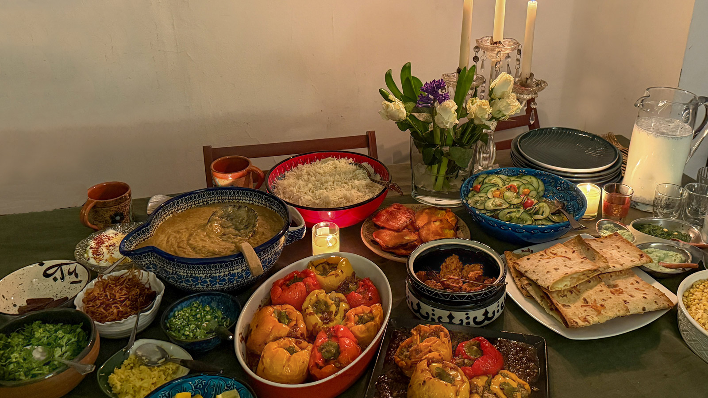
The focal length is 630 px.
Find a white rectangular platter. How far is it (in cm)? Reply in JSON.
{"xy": [593, 328], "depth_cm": 114.9}
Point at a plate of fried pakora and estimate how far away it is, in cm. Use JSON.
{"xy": [409, 229], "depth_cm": 138.4}
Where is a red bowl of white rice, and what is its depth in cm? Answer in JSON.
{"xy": [330, 186], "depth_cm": 147.6}
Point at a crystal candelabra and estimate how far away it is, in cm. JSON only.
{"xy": [479, 84], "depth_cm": 154.3}
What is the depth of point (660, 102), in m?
1.462
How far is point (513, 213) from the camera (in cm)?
137.4
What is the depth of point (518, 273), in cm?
126.4
